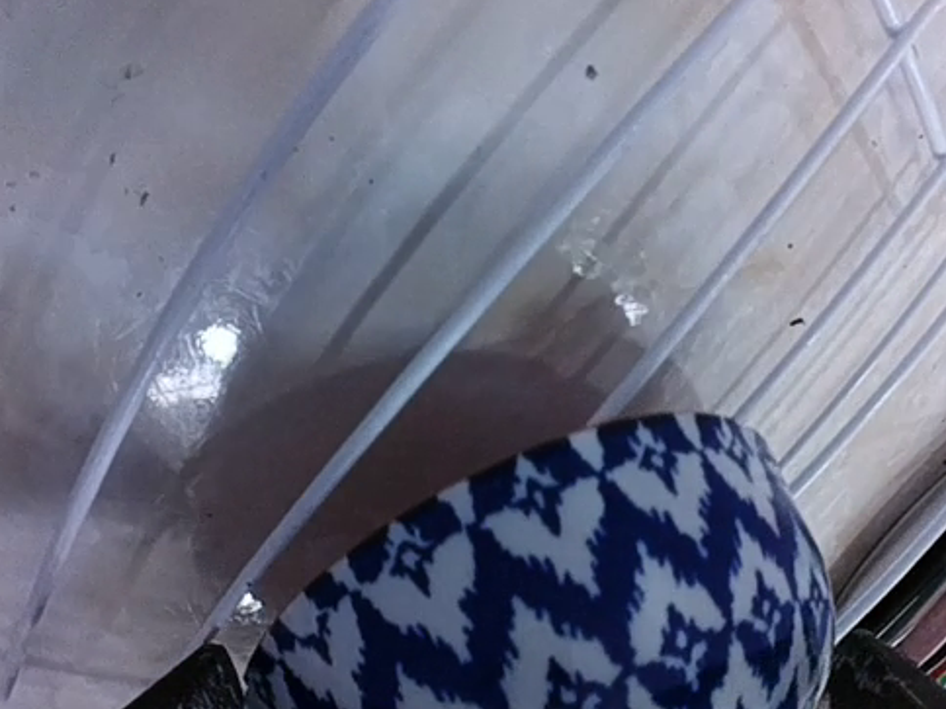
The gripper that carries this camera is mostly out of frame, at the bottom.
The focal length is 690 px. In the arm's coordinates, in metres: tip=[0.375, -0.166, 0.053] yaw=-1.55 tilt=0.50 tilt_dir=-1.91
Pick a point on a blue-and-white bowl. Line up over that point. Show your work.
Blue-and-white bowl: pixel (591, 625)
Where the gripper would land: (422, 492)
Error right in the picture ≈ 0.004 m
Error up in the picture ≈ 0.026 m (measured parallel to the ground, though from here the point appears below the landing spot)
Picture right, in the arm's axes = (cos(yaw), sin(yaw)) = (cos(-1.55), sin(-1.55)) = (0.021, -1.000)
Picture up, in the arm's axes = (-sin(yaw), cos(yaw)) = (1.000, 0.021)
Move = error right × picture right + error up × picture up = 0.004 × (0.021, -1.000) + 0.026 × (1.000, 0.021) = (0.026, -0.003) m
Goal = tip + move = (0.375, -0.166) + (0.026, -0.003) = (0.401, -0.169) m
Distance to move = √(0.026² + (-0.003)²) = 0.026 m
Lined up already (within 0.02 m)? 0.026 ≥ 0.02, so no
